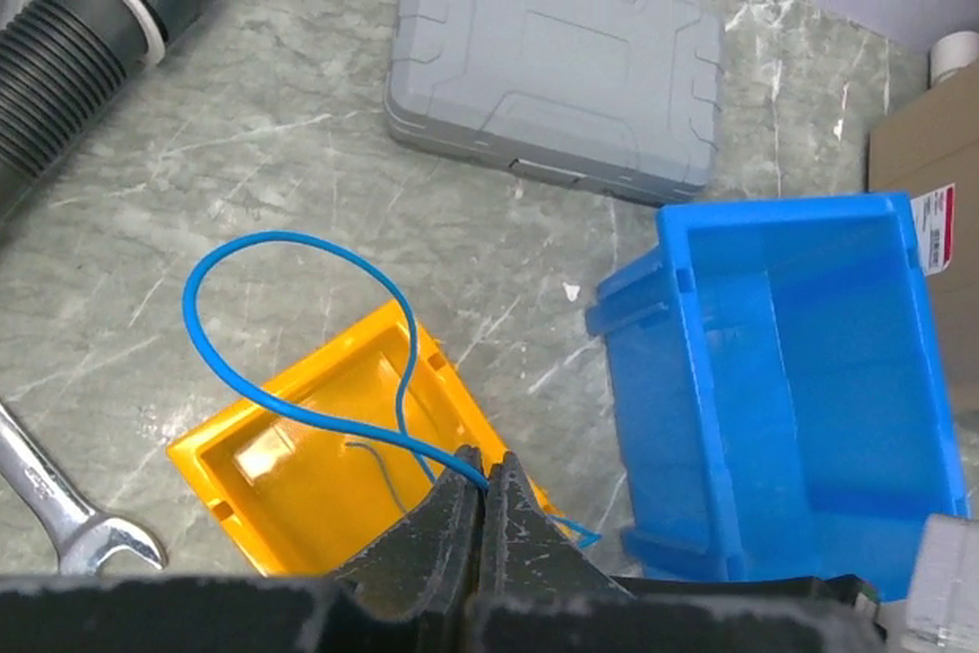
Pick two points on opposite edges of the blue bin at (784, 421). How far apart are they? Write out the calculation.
Real span ≈ 17.5 cm
Edge pixels: (618, 431), (941, 376)
Apparent span = √((941 - 618)² + (431 - 376)²) = 328 px
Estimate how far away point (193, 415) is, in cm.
35.3
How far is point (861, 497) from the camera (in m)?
0.416
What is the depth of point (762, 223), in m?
0.333
